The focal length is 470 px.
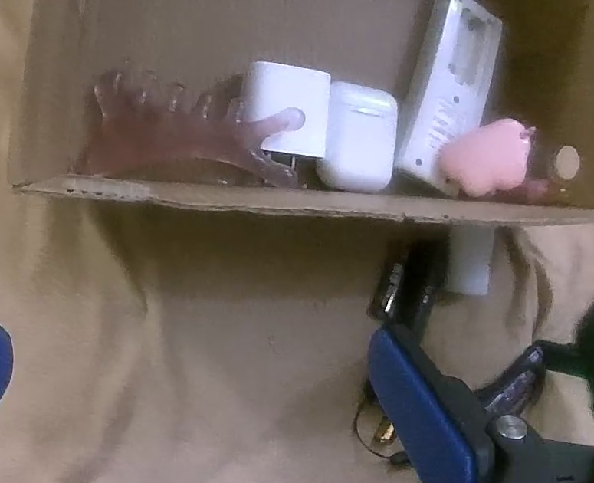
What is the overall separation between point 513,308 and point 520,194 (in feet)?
0.226

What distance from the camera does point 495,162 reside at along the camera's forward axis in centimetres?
24.0

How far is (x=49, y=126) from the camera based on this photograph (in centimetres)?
14.4

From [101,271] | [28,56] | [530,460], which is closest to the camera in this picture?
[530,460]

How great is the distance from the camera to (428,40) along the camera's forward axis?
25.7 centimetres

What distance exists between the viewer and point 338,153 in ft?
0.760

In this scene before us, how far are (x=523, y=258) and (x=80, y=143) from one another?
26.8cm

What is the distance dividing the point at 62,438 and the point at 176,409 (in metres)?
0.054

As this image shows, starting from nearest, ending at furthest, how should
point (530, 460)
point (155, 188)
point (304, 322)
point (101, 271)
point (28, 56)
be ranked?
point (530, 460) < point (28, 56) < point (155, 188) < point (101, 271) < point (304, 322)

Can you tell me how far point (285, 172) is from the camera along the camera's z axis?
213 mm

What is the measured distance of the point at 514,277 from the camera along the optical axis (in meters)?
0.279

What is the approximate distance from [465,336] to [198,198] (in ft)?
0.629

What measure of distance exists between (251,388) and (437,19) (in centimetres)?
22.9

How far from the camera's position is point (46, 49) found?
125mm

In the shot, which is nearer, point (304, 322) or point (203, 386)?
point (203, 386)

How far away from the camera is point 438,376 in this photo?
0.321 ft

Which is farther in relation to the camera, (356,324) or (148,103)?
(356,324)

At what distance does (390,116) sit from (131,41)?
139 millimetres

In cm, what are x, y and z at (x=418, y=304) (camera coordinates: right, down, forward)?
(6.6, 3.4, 24.7)

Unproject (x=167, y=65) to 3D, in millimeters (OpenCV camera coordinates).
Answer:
(-61, -86, 213)

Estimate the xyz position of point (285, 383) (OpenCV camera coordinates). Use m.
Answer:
(-0.003, 0.068, 0.220)

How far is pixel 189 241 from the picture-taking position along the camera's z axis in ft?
0.713
